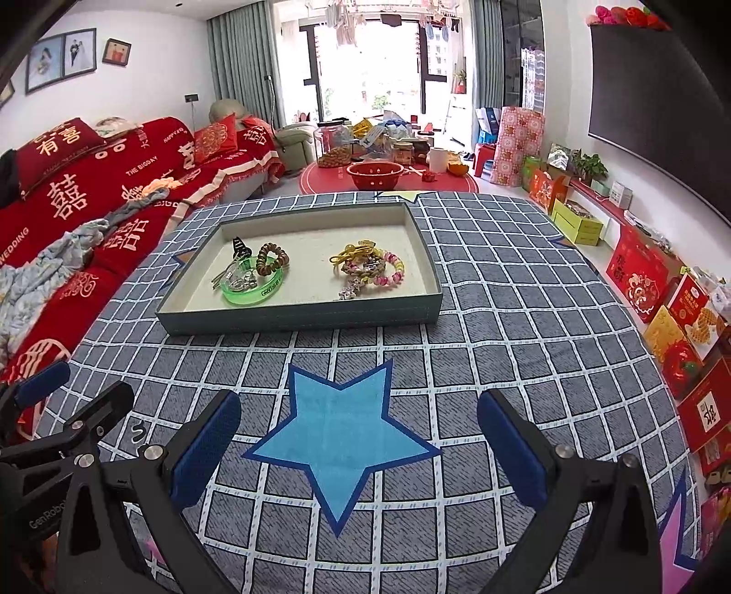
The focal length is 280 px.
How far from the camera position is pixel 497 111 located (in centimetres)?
214.5

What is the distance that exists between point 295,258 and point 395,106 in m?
4.589

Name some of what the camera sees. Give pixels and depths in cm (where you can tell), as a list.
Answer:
- green bangle (254, 288)
- brown coil hair tie (273, 258)
- shallow grey-green tray (297, 315): 24.2 cm

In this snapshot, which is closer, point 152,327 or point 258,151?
point 152,327

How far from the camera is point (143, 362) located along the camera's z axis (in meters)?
0.237

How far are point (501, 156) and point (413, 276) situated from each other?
96.24 inches

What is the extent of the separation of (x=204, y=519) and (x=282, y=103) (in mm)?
3625

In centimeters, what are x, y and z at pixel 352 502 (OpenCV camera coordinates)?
(-0.4, 12.0, 14.8)

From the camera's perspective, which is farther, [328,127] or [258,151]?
[258,151]

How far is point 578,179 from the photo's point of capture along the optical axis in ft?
5.087

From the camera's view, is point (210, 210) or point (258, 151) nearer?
point (210, 210)

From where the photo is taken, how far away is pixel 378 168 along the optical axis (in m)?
0.873

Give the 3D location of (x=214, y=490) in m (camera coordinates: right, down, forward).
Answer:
(-0.102, 0.126, 0.150)

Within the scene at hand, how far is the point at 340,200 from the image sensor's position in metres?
0.493

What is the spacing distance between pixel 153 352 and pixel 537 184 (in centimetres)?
254.1

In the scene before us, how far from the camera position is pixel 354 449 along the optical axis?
0.176m

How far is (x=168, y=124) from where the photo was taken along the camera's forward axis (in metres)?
1.451

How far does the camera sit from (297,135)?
81.70 inches
